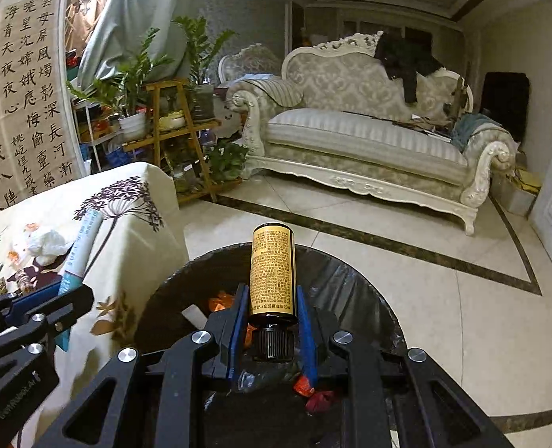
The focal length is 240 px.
[request] How far is the surface at (167, 252) from me, looking through this camera, in centimeters?
[reply] In camera coordinates, the surface at (167, 252) has a depth of 31 cm.
[request] I'd like the distance from the camera to the surface at (354, 208). (Unit: centimeters)
[reply] Along the camera's viewing axis, the surface at (354, 208) is 143 cm out.
[request] The surface at (218, 66) is less than 200 cm from camera, true?
[reply] No
